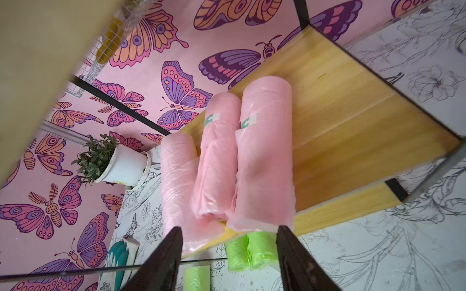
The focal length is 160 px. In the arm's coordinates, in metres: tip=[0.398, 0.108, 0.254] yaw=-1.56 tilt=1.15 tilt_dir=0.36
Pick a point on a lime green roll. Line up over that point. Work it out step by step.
Lime green roll: at (262, 239)
Spot straight below the gripper: (321, 249)
Gap right in the image ≈ -0.072 m
Gap up in the image ≈ 0.011 m
Image right, in the arm's axes = (cos(yaw), sin(yaw)) = (cos(-1.56), sin(-1.56)) = (0.011, -1.000)
Image up, in the arm's axes = (-sin(yaw), cos(yaw)) = (1.000, 0.011)
Move = gap right · image right + gap up · image up = -0.072 · (0.011, -1.000) + 0.011 · (1.000, 0.011) = (0.010, 0.072) m
Target = tip + move = (0.398, 0.108) + (0.010, 0.072) = (0.408, 0.180) m
Length of the move = √(0.010² + 0.072²) = 0.073 m
Lined up to begin with (within 0.02 m)? 0.073 ≥ 0.02, so no
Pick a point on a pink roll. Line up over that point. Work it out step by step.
Pink roll: at (266, 199)
Spot straight below the gripper: (321, 249)
Gap right in the image ≈ 0.010 m, after correcting for the viewing angle (in raw pixels, the point is left of the landing spot)
Gap up in the image ≈ 0.025 m
Image right, in the arm's axes = (cos(yaw), sin(yaw)) = (cos(-1.56), sin(-1.56)) = (0.011, -1.000)
Image up, in the arm's axes = (-sin(yaw), cos(yaw)) = (1.000, 0.011)
Move = gap right · image right + gap up · image up = 0.010 · (0.011, -1.000) + 0.025 · (1.000, 0.011) = (0.025, -0.010) m
Target = tip + move = (0.398, 0.108) + (0.025, -0.010) = (0.423, 0.098) m
Length of the move = √(0.025² + (-0.010)²) = 0.027 m
Lined up to begin with (within 0.02 m)? 0.027 ≥ 0.02, so no
